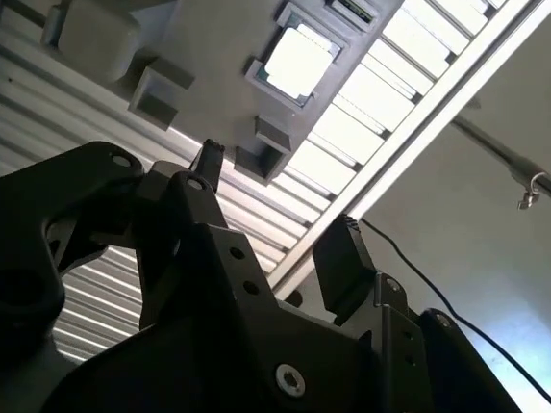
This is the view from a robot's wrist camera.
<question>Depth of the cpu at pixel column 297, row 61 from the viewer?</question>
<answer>29.3 cm.</answer>
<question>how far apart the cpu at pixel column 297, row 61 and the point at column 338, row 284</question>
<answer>21.5 cm.</answer>
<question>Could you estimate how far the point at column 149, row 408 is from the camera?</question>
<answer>5.7 cm.</answer>
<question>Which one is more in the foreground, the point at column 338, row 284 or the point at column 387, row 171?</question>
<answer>The point at column 338, row 284.</answer>
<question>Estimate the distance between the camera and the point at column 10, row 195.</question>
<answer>7.3 cm.</answer>
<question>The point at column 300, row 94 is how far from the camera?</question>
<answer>31.0 cm.</answer>
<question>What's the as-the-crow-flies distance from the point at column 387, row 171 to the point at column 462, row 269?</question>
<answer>137.6 cm.</answer>
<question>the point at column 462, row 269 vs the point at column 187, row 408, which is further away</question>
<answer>The point at column 462, row 269.</answer>
